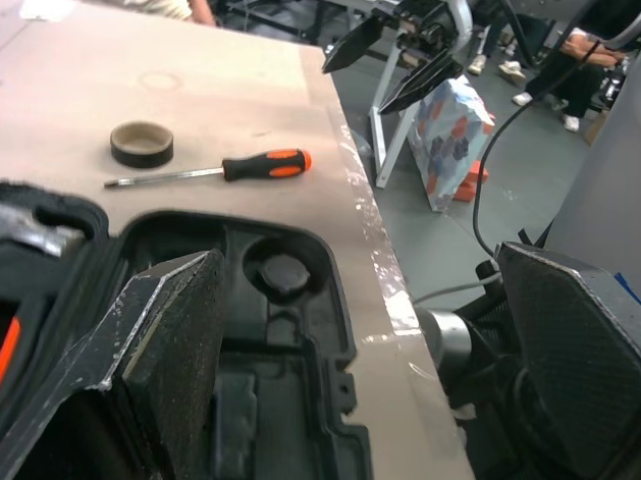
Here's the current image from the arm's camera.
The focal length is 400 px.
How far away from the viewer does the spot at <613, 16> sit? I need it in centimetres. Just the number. 29.3
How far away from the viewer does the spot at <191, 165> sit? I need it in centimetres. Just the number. 35.3
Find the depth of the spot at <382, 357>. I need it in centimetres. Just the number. 26.0
